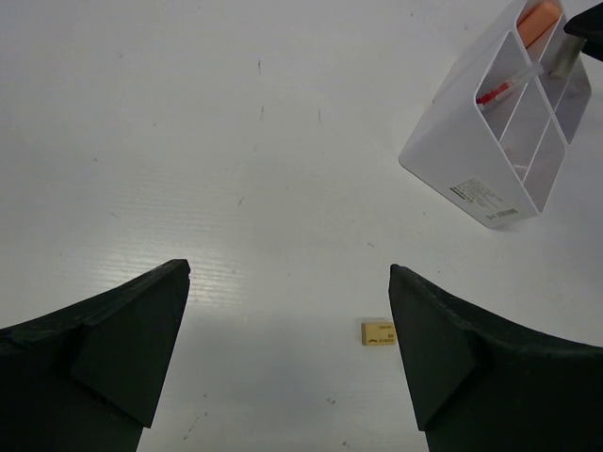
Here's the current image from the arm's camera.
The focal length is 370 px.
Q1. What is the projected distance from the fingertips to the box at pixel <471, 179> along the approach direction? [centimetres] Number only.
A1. 19.8

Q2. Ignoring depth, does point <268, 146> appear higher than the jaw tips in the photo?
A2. yes

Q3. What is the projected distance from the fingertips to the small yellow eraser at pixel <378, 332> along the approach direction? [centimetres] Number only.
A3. 7.1

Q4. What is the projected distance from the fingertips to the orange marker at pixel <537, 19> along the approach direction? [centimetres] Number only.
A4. 32.8

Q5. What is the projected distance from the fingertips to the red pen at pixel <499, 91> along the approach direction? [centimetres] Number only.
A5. 24.8

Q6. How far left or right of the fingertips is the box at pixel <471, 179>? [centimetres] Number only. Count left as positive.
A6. -17.8

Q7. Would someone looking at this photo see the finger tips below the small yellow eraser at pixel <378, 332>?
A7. no

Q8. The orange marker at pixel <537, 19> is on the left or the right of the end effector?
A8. right

